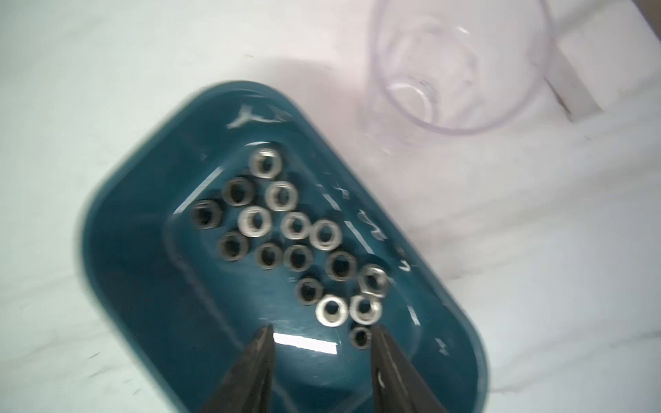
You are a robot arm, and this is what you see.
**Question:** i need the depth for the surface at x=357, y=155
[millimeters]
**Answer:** 196 mm

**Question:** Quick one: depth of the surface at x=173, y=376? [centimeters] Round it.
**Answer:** 14 cm

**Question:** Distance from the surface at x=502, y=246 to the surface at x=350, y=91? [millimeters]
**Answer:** 174 mm

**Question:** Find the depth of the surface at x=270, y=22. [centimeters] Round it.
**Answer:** 20 cm

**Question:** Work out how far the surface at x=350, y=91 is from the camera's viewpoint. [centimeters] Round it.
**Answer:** 20 cm

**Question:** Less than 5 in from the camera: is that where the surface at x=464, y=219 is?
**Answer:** No

